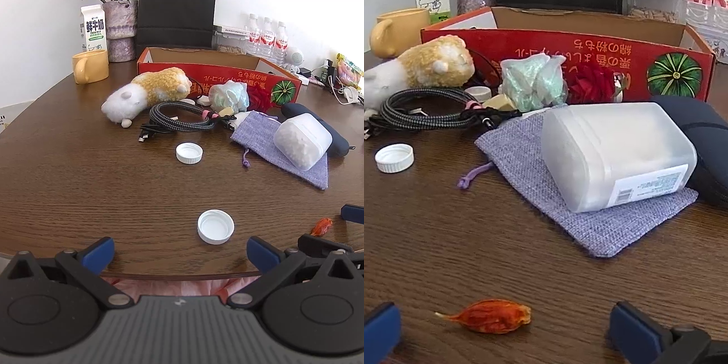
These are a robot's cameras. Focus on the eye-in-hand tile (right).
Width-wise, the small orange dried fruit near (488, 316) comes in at 1.5 cm.
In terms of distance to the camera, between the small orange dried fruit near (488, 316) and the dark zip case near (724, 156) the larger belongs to the dark zip case.
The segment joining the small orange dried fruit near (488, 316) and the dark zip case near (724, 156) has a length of 19.0 cm.
